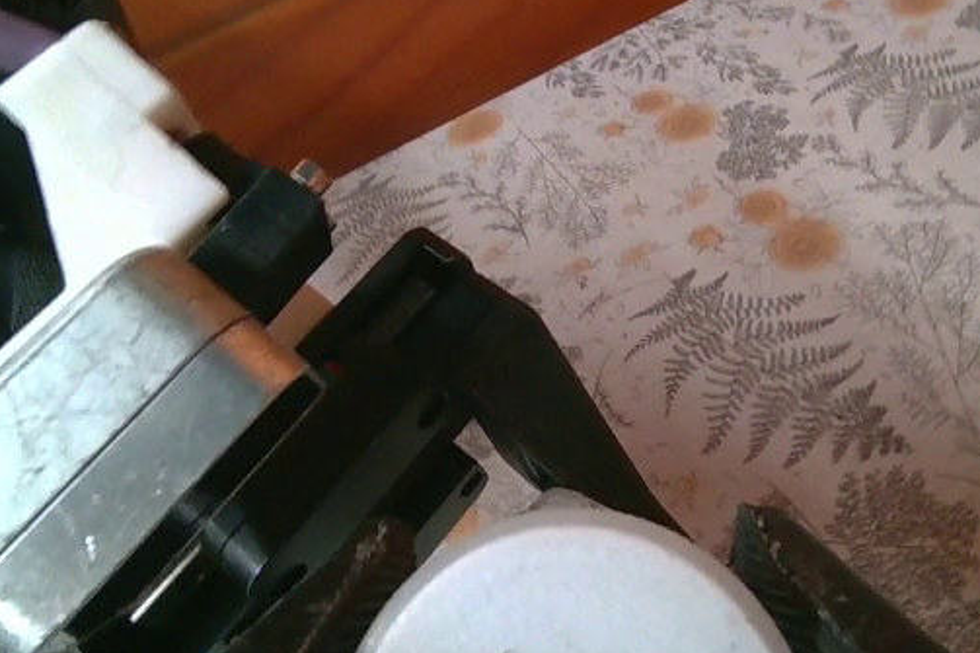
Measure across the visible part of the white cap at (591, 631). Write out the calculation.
Real span ≈ 3.6 cm
Endpoints: (371, 631), (778, 631)
Span in the image = 778 - 371 = 407 px
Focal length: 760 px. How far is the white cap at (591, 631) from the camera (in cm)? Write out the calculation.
Distance = focal length × real span / span in the image = 760 × 3.6 / 407 = 6.7 cm
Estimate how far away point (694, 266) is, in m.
0.439
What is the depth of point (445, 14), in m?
0.638
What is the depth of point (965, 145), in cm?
44.1
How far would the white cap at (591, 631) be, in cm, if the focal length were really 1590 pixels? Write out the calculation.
Distance = focal length × real span / span in the image = 1590 × 3.6 / 407 = 14.1 cm
